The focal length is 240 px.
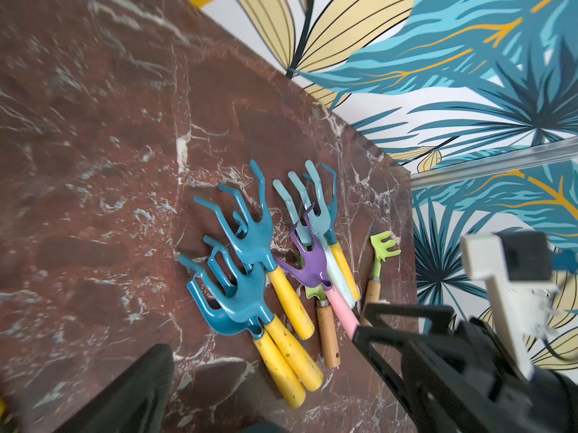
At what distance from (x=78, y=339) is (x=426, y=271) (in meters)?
0.758

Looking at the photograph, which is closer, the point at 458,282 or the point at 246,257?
the point at 246,257

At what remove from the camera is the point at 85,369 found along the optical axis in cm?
17.5

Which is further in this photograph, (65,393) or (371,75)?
(371,75)

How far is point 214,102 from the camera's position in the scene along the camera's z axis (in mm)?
272

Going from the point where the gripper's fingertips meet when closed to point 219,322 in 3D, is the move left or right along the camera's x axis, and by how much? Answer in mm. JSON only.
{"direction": "left", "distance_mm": 68}

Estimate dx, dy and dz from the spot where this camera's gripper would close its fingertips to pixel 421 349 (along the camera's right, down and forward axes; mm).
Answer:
(47, -6, -9)

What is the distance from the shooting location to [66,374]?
0.168m

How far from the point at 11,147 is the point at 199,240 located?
0.471ft

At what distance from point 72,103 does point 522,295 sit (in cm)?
35.2

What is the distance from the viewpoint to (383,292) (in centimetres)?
51.6

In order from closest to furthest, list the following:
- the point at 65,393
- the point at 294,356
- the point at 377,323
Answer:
the point at 65,393, the point at 377,323, the point at 294,356

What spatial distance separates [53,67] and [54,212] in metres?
0.102

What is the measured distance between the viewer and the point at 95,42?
0.651ft

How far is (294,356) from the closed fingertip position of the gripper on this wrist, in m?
0.213

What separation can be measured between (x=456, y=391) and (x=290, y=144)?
326mm

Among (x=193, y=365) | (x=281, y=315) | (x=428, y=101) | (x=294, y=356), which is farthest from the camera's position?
(x=428, y=101)

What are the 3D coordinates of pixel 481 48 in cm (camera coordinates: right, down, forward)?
(25.5, -20.9, 32.4)

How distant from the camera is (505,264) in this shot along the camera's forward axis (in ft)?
0.559

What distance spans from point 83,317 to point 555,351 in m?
0.802

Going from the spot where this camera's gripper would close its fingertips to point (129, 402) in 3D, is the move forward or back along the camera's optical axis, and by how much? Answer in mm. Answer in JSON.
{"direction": "back", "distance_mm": 25}

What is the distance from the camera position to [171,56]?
9.56 inches

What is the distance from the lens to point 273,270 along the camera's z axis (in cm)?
28.9

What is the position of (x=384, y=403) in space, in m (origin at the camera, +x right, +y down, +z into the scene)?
(0.187, 0.343, 0.477)

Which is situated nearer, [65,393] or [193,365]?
[65,393]

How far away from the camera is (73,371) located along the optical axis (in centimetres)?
17.0

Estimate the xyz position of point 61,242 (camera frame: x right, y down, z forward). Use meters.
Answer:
(-0.164, 0.017, 0.172)
